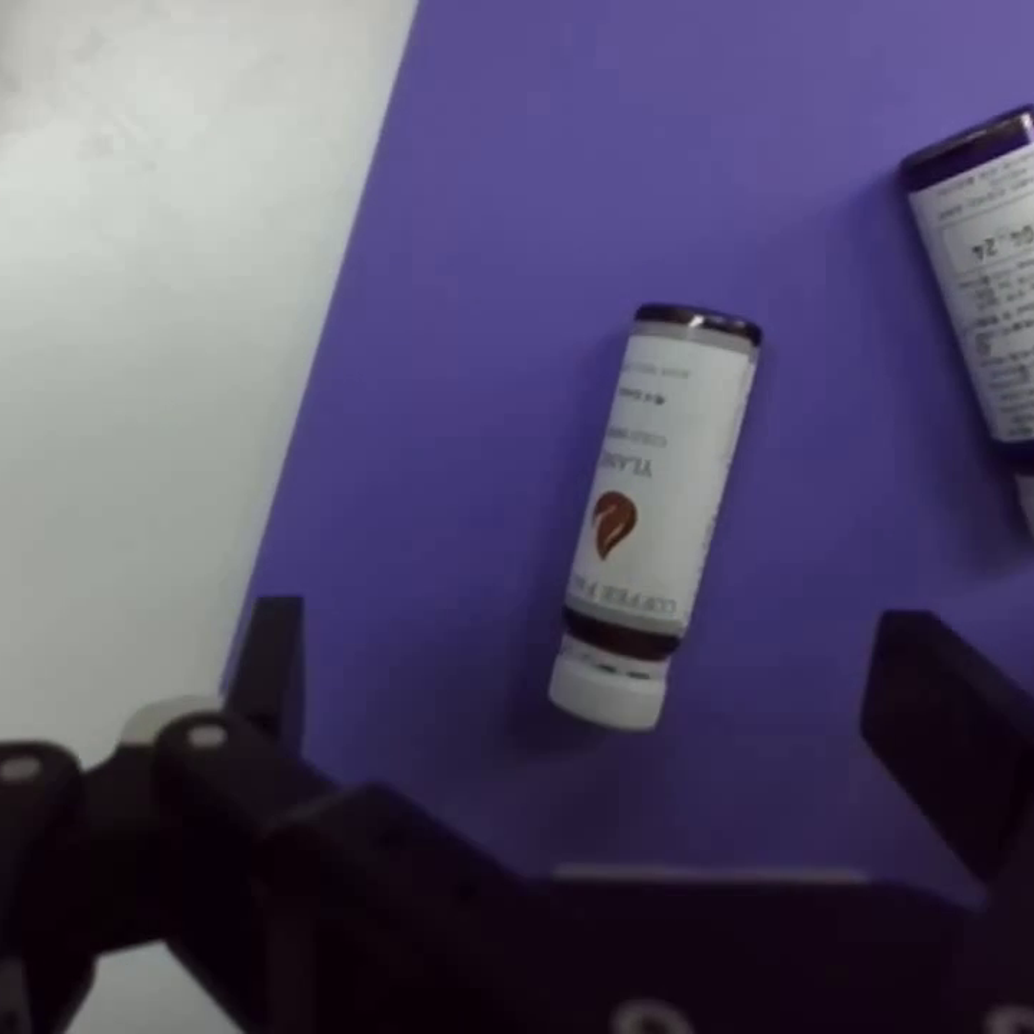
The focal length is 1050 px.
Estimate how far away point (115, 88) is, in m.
0.21
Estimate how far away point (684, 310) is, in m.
0.19
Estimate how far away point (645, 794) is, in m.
0.22
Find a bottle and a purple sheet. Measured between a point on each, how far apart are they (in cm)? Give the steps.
Bottle: pixel (692, 349), depth: about 18.8 cm
Purple sheet: pixel (641, 152), depth: about 20.7 cm
Gap in the image plane: about 4.2 cm
Depth gap = 20.7 - 18.8 = 1.9 cm
Distance = sqrt(gap in the image plane^2 + depth gap^2) = sqrt(4.2^2 + 1.9^2) = 4.6 cm
